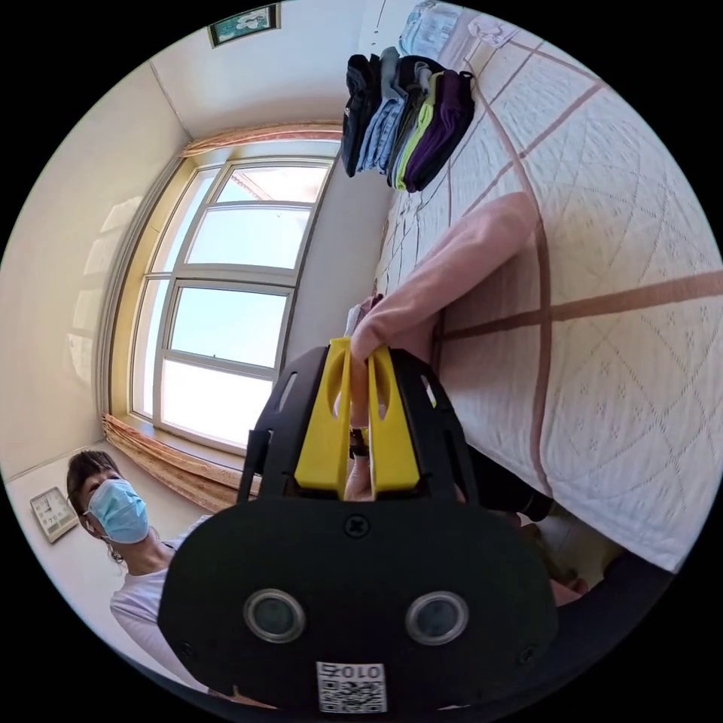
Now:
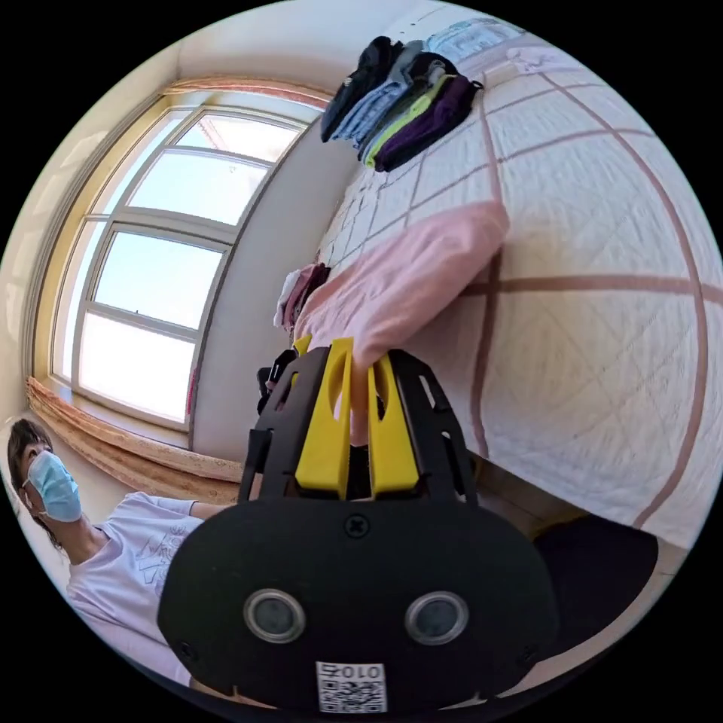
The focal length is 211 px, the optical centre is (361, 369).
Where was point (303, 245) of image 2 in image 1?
[361, 278]
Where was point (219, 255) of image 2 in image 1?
[284, 299]
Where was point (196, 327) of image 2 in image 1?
[272, 366]
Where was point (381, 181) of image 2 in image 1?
[417, 202]
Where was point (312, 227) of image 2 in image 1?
[365, 257]
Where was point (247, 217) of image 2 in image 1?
[302, 259]
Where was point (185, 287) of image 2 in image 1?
[257, 330]
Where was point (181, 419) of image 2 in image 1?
hidden
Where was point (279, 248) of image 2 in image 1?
[338, 284]
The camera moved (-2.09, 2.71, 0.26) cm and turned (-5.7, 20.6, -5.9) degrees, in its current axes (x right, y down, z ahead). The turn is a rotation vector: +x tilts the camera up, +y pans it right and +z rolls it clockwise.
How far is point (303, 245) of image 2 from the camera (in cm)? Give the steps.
Same point in image 1: (361, 278)
Lens distortion: too large to triangulate
Depth ≈ 110.8 cm
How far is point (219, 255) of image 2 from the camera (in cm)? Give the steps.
Same point in image 1: (284, 299)
Lens distortion: too large to triangulate
Depth ≈ 108.5 cm
